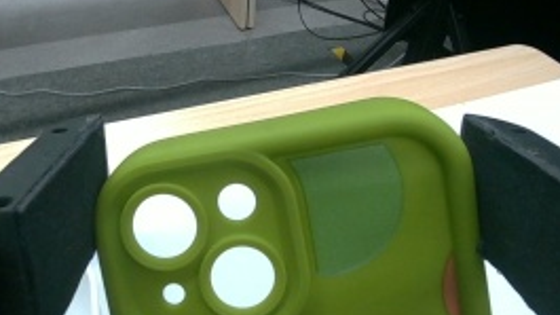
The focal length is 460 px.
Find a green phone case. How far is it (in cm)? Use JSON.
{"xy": [288, 237], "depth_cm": 8.7}
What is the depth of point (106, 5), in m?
1.996
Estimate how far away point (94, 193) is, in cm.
8.9
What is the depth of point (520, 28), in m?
1.225
